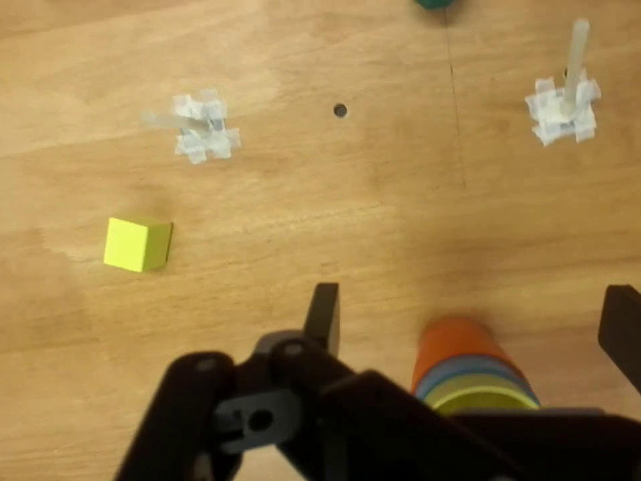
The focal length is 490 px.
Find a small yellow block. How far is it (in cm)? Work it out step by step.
Pixel: (138, 239)
Opposite edges: (135, 271), (139, 221)
Span in the image = √((139 − 135)² + (271 − 221)²) = 50 px
Actual span ≈ 3.6 cm
Distance = focal length × actual span / span in the image = 490 × 3.6 / 50 = 35.3 cm
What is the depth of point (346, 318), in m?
0.378
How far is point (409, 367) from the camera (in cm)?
38.5
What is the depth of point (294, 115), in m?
0.346
